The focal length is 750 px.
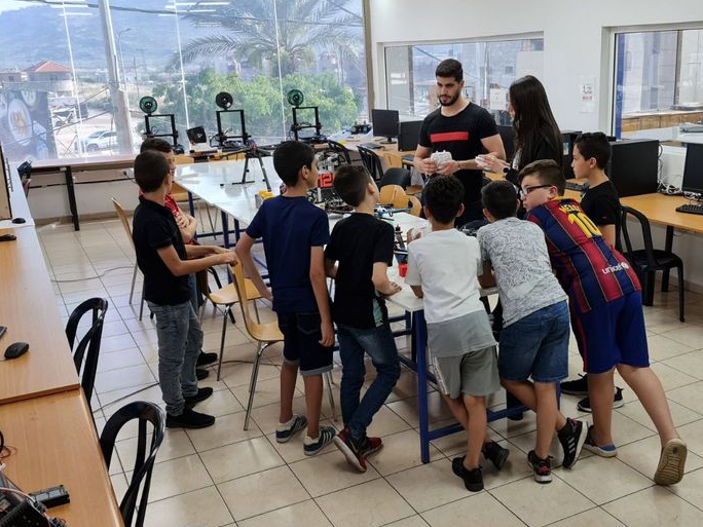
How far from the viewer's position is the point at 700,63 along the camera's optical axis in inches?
208

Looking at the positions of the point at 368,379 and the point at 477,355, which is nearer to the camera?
the point at 477,355

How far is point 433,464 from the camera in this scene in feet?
10.7

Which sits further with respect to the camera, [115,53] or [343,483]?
[115,53]

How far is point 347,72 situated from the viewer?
9.96 m

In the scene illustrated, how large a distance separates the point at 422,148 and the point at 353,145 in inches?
181

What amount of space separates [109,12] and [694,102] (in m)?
6.69

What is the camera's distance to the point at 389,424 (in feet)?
12.0

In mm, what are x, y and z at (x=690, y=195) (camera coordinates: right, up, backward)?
(2393, 480, -5130)

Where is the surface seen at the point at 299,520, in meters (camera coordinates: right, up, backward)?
(-0.20, -0.98, -2.92)

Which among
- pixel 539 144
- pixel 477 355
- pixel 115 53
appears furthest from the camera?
pixel 115 53

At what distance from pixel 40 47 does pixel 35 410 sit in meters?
7.50

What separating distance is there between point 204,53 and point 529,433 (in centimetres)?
728

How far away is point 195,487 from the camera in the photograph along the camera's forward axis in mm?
3209

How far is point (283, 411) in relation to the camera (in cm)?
353

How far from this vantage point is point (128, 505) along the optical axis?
2.13m

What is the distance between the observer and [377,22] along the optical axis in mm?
9672

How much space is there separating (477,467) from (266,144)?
730 centimetres

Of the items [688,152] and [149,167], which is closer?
[149,167]

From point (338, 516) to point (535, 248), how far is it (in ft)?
4.22

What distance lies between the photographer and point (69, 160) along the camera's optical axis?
9.13 m

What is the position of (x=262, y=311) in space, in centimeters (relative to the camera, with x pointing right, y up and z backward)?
(-62, -34, -538)

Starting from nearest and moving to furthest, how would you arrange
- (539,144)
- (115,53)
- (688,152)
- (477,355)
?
(477,355) → (539,144) → (688,152) → (115,53)
